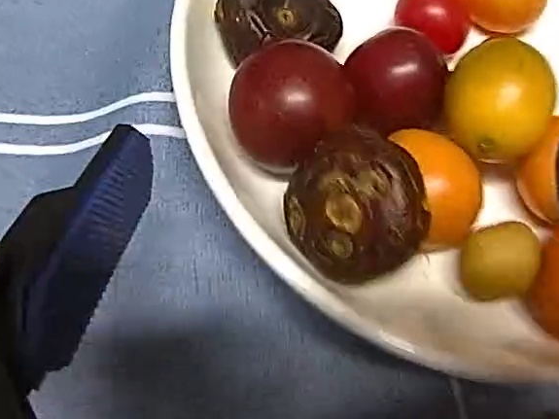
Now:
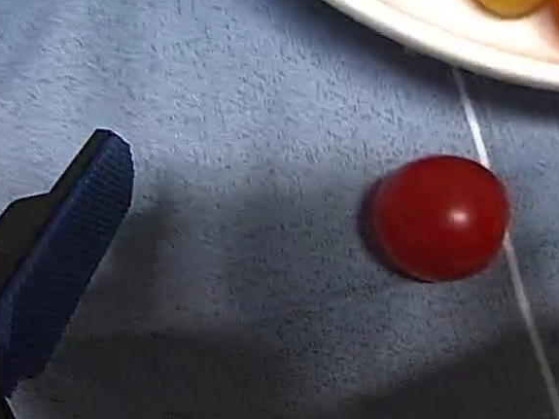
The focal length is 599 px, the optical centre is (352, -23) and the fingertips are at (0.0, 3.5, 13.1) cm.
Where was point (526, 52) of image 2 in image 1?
[512, 344]
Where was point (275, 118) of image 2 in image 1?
[284, 398]
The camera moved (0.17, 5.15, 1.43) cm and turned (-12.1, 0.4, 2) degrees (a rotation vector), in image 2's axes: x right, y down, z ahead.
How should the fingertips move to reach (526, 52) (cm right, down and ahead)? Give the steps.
In image 1: (512, 344)
Lens distortion: too large to triangulate
Estimated depth ≈ 15.9 cm
Right of the camera ≈ 4.8 cm
Down from the camera ≈ 2.0 cm
From the fingertips = (right, down, depth) - fingertips = (4.8, 2.0, 15.9) - (0.0, 3.5, 13.1) = (4.8, -1.5, 2.8) cm
If I closed now, would that point be between the fingertips? no
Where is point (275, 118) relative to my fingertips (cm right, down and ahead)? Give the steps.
In image 1: (284, 398)
Lens distortion: too large to triangulate
Estimated depth ≈ 14.8 cm
Right of the camera ≈ -2.0 cm
Down from the camera ≈ 3.6 cm
From the fingertips = (right, down, depth) - fingertips = (-2.0, 3.6, 14.8) - (0.0, 3.5, 13.1) = (-2.0, 0.1, 1.7) cm
If I closed now, would that point be between the fingertips? no
